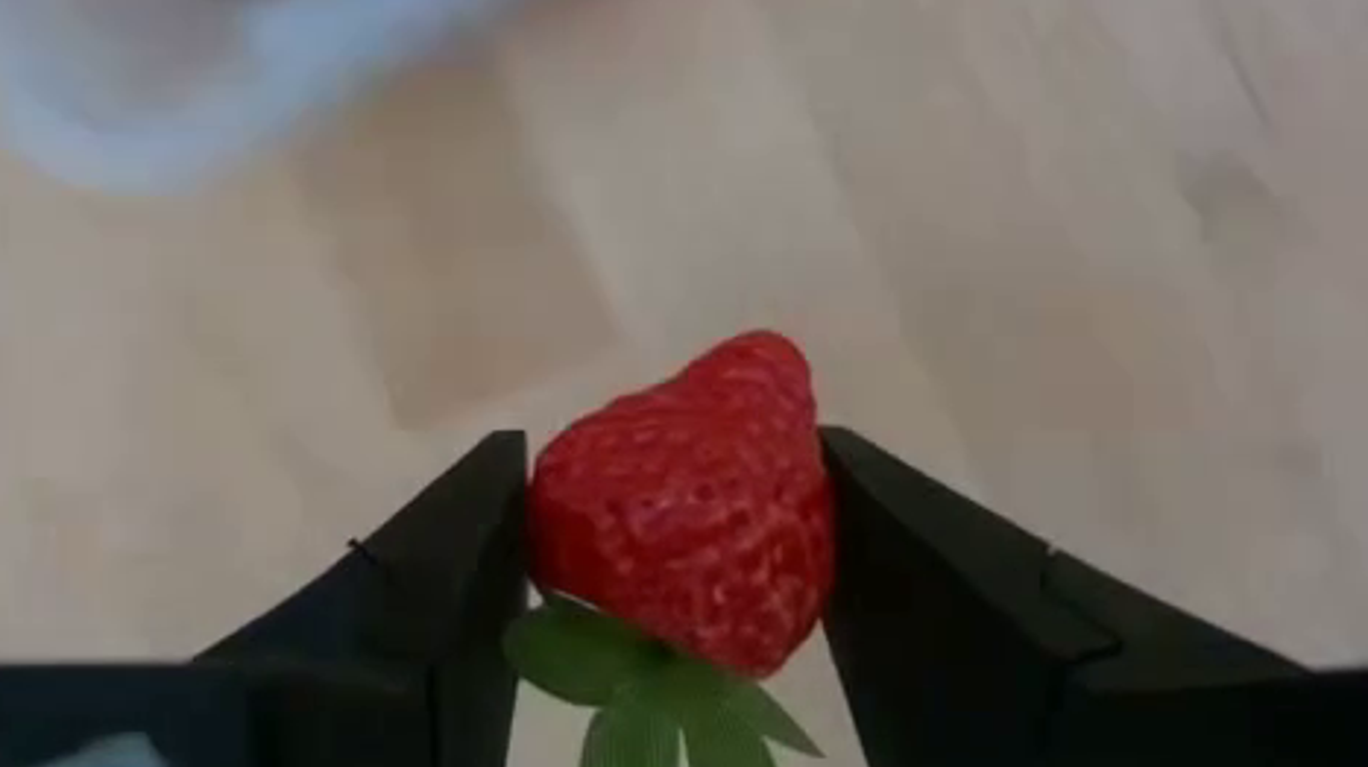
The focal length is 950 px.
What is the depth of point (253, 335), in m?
0.192
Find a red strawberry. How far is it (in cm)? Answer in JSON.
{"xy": [678, 496], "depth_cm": 8.5}
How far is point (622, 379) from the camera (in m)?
0.173
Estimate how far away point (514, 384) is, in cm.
17.8
